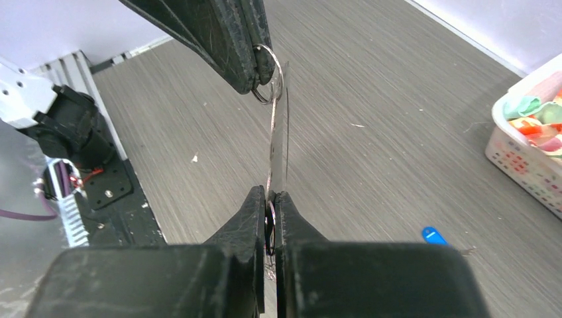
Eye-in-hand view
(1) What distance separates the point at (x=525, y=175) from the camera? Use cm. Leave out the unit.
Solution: 41.1
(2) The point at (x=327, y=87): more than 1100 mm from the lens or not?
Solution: no
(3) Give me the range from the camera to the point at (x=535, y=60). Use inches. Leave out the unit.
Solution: 21.3
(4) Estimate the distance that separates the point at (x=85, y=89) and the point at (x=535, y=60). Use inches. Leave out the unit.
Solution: 35.3
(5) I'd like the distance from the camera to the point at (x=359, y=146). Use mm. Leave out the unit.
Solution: 495
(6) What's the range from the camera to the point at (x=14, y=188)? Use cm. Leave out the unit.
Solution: 49.0
